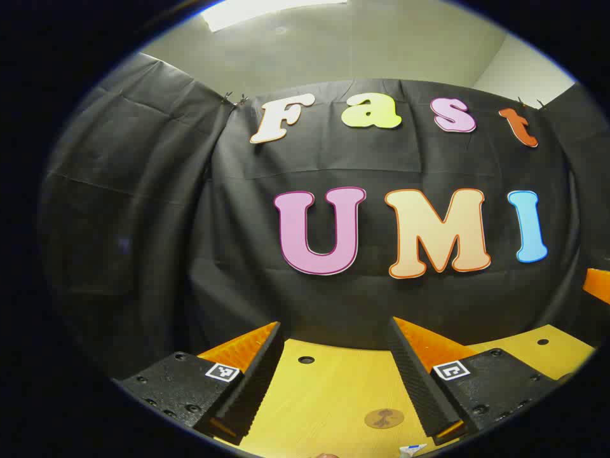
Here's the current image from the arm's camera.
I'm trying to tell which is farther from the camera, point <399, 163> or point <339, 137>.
point <339, 137>
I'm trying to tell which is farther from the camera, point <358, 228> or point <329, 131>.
point <329, 131>
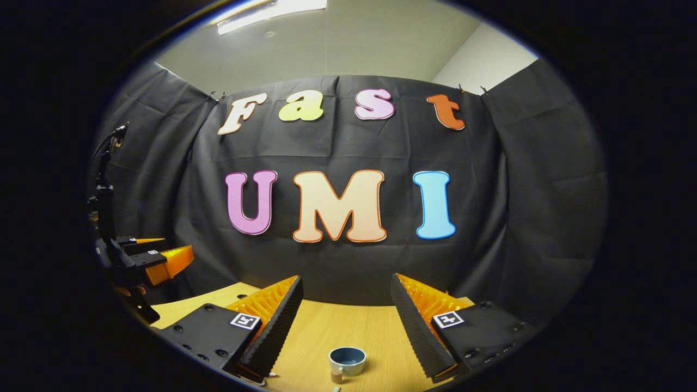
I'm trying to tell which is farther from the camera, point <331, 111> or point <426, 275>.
point <331, 111>
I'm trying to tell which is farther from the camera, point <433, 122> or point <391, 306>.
point <433, 122>
